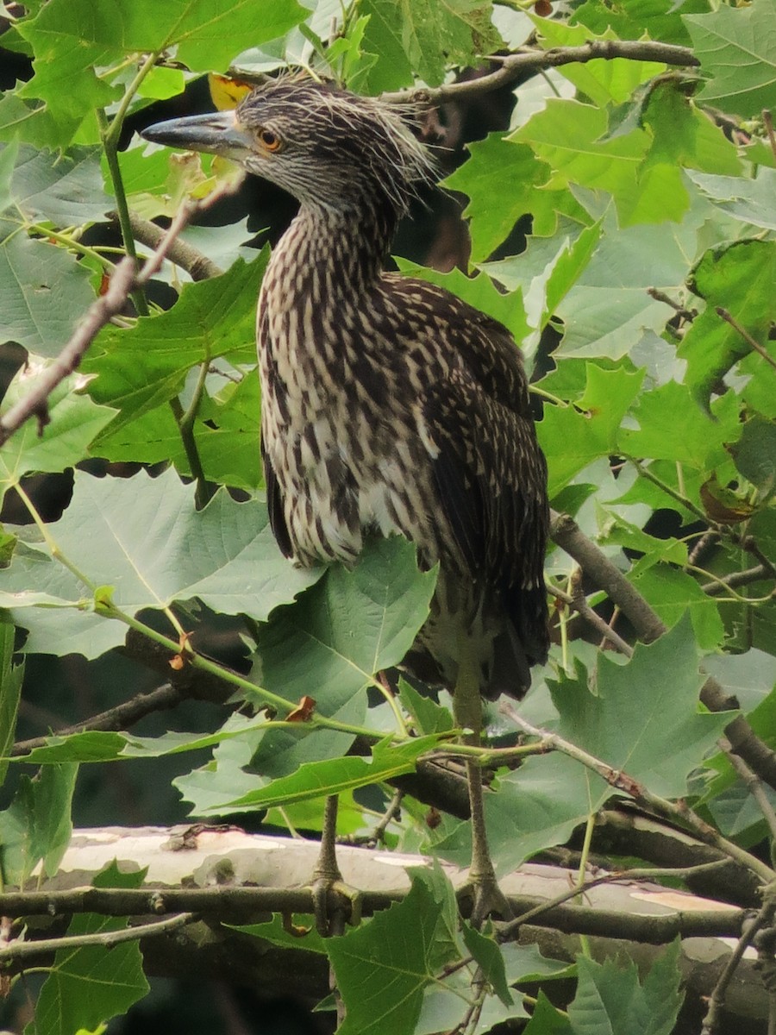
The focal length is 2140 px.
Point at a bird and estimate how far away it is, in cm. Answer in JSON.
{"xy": [391, 398], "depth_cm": 117.7}
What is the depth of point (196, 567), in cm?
96.8
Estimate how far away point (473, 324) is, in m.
1.260
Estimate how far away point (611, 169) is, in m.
1.131
